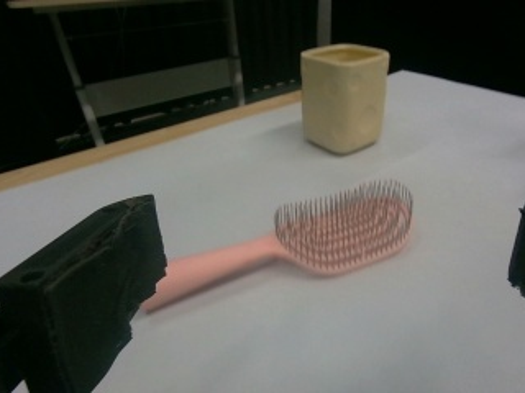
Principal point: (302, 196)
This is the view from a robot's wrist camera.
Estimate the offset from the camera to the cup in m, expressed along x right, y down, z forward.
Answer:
0.043, -0.135, 0.371
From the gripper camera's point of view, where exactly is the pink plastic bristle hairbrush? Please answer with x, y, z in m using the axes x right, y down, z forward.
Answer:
0.033, 0.029, 0.296
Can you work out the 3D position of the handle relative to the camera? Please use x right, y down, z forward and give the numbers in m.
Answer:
-0.075, 0.052, 0.248
